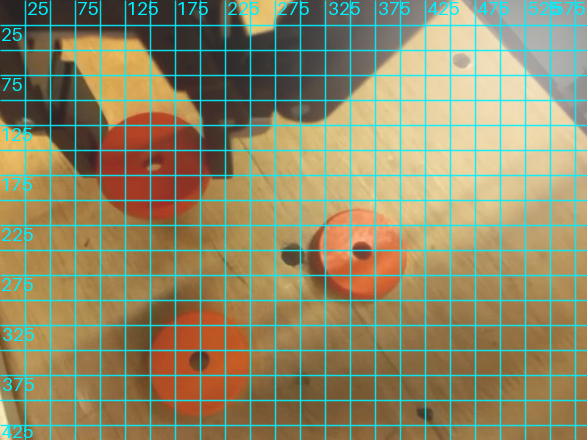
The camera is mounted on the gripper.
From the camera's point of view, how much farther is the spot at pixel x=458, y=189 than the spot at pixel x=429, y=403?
3.3cm
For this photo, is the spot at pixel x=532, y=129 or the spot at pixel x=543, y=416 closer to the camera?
The spot at pixel x=543, y=416
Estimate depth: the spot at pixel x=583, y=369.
20.4cm
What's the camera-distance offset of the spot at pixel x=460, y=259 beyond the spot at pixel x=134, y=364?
3.4cm
